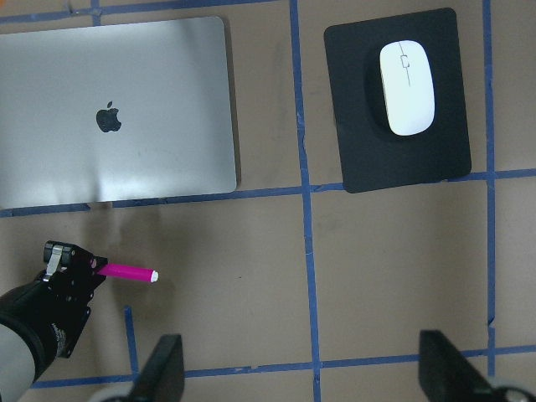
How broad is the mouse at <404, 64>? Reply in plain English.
In reality, the mouse at <404, 64> is 2.4 in wide.
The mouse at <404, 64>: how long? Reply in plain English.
At its longest, the mouse at <404, 64> measures roughly 4.4 in.
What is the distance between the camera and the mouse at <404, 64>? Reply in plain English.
The mouse at <404, 64> has a depth from the camera of 18.2 in.
